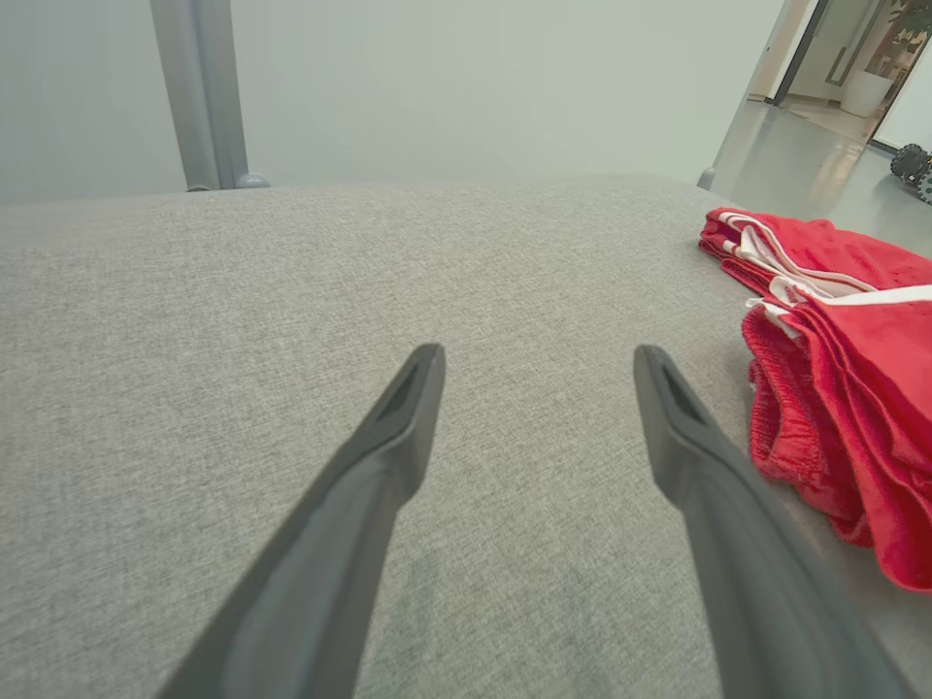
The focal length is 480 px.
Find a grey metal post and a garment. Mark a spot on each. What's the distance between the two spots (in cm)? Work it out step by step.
Grey metal post: pixel (198, 69), depth ~ 46.3 cm
Garment: pixel (918, 433), depth ~ 19.1 cm
Gap across the image ~ 57.9 cm
Depth gap = 46.3 - 19.1 = 27.2 cm
Straight-line distance = sqrt(gap across the image**2 + depth gap**2) = sqrt(57.9**2 + 27.2**2) = 64.0 cm
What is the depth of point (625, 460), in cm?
19.4
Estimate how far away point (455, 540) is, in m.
0.152
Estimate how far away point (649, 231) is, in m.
0.384
